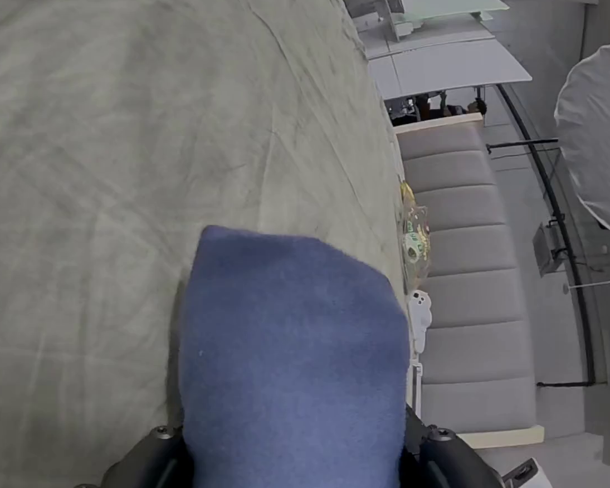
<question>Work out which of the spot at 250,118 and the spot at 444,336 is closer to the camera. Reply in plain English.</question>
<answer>The spot at 250,118 is in front.</answer>
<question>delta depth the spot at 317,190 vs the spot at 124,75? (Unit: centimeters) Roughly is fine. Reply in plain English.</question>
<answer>Roughly 15 centimetres.</answer>
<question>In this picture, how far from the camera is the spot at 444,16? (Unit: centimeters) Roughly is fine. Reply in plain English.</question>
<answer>The spot at 444,16 sits about 289 centimetres away.</answer>
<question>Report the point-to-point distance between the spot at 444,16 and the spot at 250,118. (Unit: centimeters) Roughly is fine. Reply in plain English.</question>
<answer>414 centimetres</answer>
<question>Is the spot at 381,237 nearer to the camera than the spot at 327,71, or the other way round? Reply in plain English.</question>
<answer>The closer one is the spot at 327,71.</answer>
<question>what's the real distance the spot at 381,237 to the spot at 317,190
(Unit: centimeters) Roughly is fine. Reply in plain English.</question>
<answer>Straight line: 28 centimetres.</answer>
